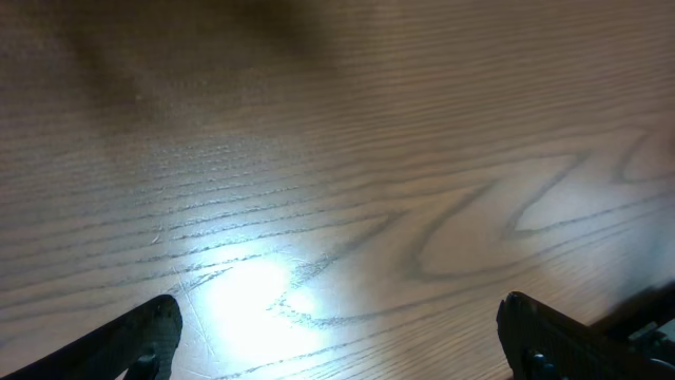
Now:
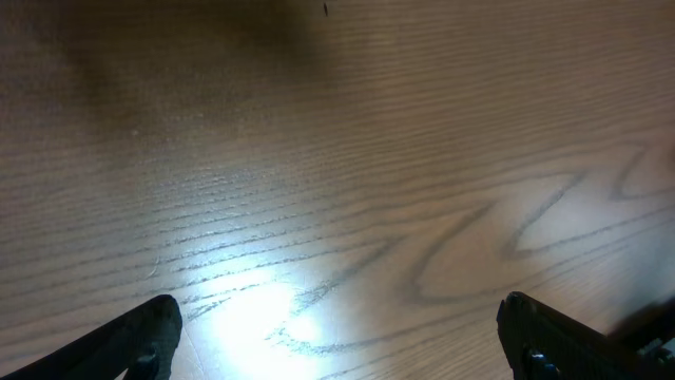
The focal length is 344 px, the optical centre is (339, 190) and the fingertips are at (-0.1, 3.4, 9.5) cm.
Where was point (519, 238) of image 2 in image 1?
[519, 217]
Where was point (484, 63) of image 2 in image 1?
[489, 40]
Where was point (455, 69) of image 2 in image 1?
[459, 44]
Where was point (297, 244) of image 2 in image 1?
[299, 216]
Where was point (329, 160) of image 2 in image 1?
[332, 132]
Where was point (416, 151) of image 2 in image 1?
[419, 126]
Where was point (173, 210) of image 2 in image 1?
[176, 177]
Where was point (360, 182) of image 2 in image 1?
[363, 155]
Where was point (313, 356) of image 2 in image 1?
[314, 328]
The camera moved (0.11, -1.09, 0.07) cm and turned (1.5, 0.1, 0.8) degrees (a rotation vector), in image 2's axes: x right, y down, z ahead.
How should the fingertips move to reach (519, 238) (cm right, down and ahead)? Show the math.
Match in image 1: (519, 217)
Lens distortion: small
With the camera's turn undone = (519, 217) rotated by (-1.5, -0.1, -0.8) degrees = (519, 224)
Parallax in y = 224 - 238 = -14 px
Pixels from centre = 224 - 190 = 34 px
Depth = (focal length · move down - pixels from centre · move ahead) / parallax = (344 · (-1.09) - 34 · 0.07) / (-14) = (-374.96 - 2.38) / (-14) = -377.34 / (-14) = 27.0 cm
Right of the camera = (x - centre x) · depth / focal length = (519 - 339) · 27.0 / 344 = 14.1 cm
Down from the camera = (y - centre y) · depth / focal length = (238 - 190) · 27.0 / 344 = 3.8 cm
From the fingertips = (right, down, depth) - fingertips = (14.1, 3.8, 27.0) - (-0.1, 3.4, 9.5) = (14.2, 0.4, 17.5) cm
Between the fingers? no
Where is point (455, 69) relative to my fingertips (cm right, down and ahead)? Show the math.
Match in image 1: (459, 44)
Lens distortion: small
With the camera's turn undone = (459, 44) rotated by (-1.5, -0.1, -0.8) degrees = (455, 53)
Parallax in y = 53 - 69 = -16 px
Pixels from centre = 53 - 190 = -137 px
Depth = (focal length · move down - pixels from centre · move ahead) / parallax = (344 · (-1.09) - (-137) · 0.07) / (-16) = (-374.96 - (-9.59)) / (-16) = -365.37 / (-16) = 22.8 cm
Right of the camera = (x - centre x) · depth / focal length = (455 - 339) · 22.8 / 344 = 7.7 cm
Down from the camera = (y - centre y) · depth / focal length = (69 - 190) · 22.8 / 344 = -8.0 cm
From the fingertips = (right, down, depth) - fingertips = (7.7, -8.0, 22.8) - (-0.1, 3.4, 9.5) = (7.8, -11.4, 13.3) cm
Between the fingers? no
